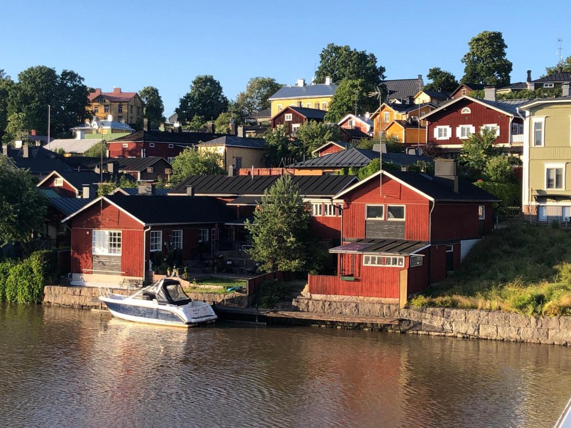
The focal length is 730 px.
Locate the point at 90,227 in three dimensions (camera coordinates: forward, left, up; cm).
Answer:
(4134, 1099, -74)

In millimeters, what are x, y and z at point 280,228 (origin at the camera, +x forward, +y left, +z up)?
(37781, 233, -748)

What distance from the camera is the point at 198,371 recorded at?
27.4 meters

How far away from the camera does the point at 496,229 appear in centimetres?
4262

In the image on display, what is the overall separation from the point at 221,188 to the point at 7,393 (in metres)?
25.6

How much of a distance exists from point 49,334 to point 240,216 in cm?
1619

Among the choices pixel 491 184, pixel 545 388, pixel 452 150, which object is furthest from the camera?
pixel 452 150

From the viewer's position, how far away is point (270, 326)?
34.3 m

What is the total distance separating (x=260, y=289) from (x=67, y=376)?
11544 mm

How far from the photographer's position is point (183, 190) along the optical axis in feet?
165

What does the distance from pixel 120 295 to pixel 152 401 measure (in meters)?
13.6

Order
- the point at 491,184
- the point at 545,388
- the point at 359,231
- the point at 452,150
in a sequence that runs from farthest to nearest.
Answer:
1. the point at 452,150
2. the point at 491,184
3. the point at 359,231
4. the point at 545,388

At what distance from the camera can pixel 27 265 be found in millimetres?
41312

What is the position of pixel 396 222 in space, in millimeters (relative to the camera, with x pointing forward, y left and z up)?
(37156, -5632, -422)

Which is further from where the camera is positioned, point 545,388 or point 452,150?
point 452,150

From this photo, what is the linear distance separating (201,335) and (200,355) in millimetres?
3447

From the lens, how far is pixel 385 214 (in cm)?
3744

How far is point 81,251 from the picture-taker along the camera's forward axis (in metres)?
41.6

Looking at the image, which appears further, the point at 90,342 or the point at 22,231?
the point at 22,231

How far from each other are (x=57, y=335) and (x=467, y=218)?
2181cm

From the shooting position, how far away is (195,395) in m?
24.6

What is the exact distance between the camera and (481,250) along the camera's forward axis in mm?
39531

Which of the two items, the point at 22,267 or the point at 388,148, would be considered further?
the point at 388,148
